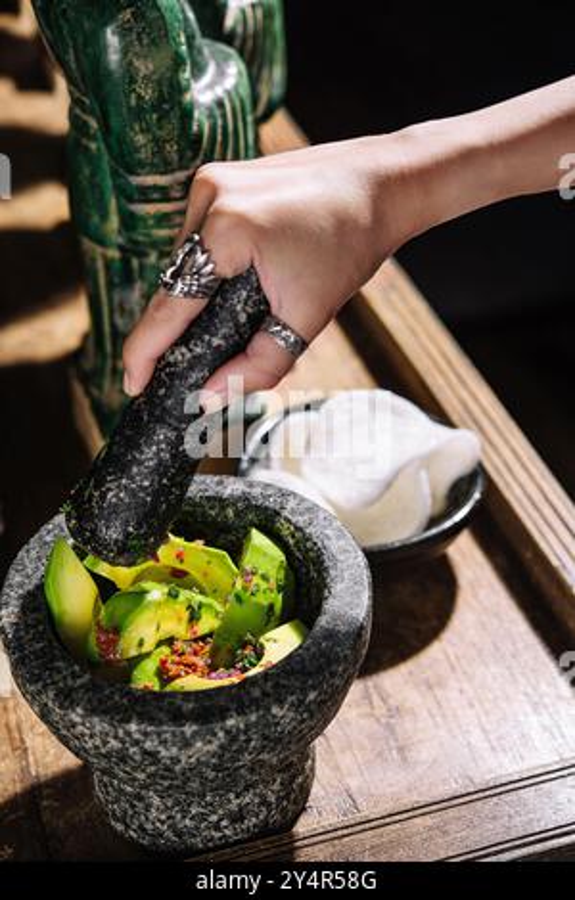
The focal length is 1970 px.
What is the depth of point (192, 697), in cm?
73.5
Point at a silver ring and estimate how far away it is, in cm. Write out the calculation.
Pixel: (190, 272)
Endpoints: (188, 299), (194, 232)
Size in pixels = sqrt((194 - 188)^2 + (299 - 232)^2) = 67 px
Actual size ≈ 2.6 cm
Distance from the camera = focal length * actual size / size in pixels = 1970 * 2.6 / 67 = 76.4 cm
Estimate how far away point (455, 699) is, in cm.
87.9
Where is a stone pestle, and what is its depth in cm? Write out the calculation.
Pixel: (158, 433)
Endpoints: (96, 552), (250, 269)
Size in pixels = sqrt((250 - 96)^2 + (552 - 269)^2) = 322 px
Actual size ≈ 12.8 cm
Distance from the camera = focal length * actual size / size in pixels = 1970 * 12.8 / 322 = 78.3 cm
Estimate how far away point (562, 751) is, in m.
0.851
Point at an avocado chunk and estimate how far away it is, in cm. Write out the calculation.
Pixel: (269, 657)
Endpoints: (167, 690), (307, 632)
Size in pixels = sqrt((307 - 167)^2 + (690 - 632)^2) = 152 px
Actual size ≈ 6.0 cm
Distance from the camera = focal length * actual size / size in pixels = 1970 * 6.0 / 152 = 77.8 cm
